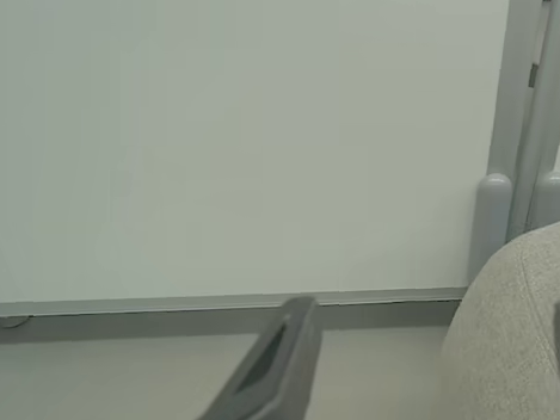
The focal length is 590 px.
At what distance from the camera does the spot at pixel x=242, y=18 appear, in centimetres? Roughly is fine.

55

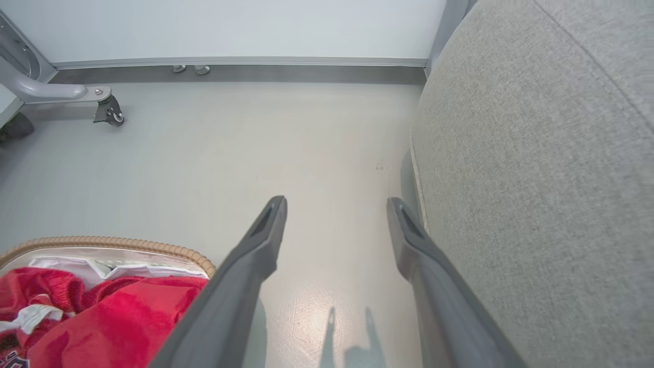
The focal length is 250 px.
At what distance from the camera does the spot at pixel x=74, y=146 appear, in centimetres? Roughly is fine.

55

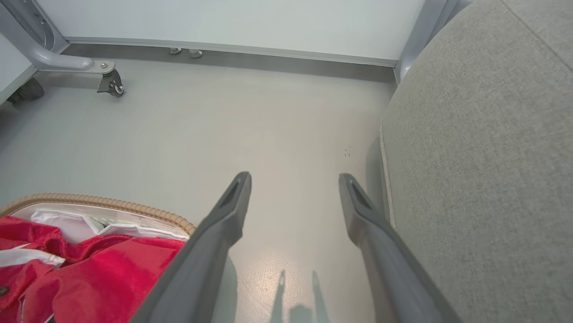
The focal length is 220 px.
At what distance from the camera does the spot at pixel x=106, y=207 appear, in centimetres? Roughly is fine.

27

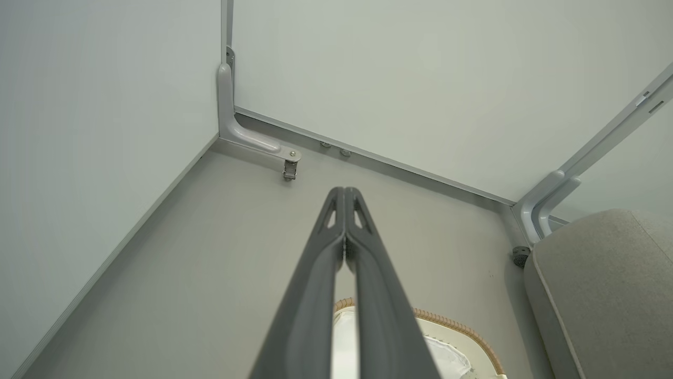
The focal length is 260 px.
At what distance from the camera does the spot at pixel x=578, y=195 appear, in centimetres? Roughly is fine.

77

